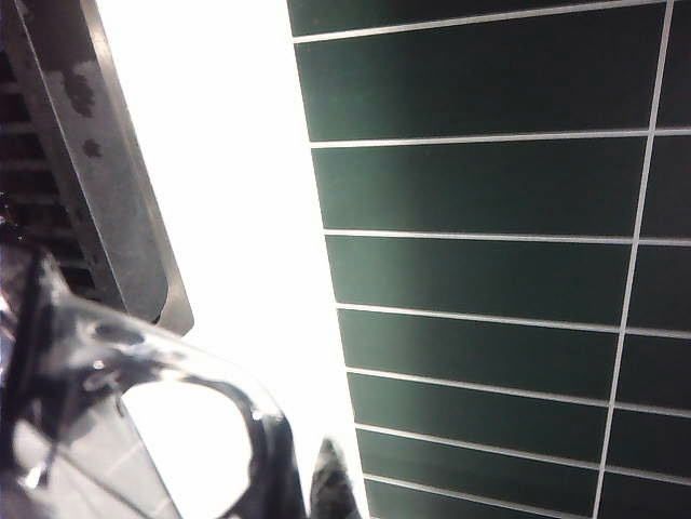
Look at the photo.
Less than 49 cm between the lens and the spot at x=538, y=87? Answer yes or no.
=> Yes
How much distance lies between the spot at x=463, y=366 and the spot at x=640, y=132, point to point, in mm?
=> 238
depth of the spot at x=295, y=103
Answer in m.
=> 0.376
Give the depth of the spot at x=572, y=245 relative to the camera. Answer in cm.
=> 36.4
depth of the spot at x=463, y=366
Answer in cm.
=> 44.9
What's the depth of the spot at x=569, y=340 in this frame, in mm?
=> 401
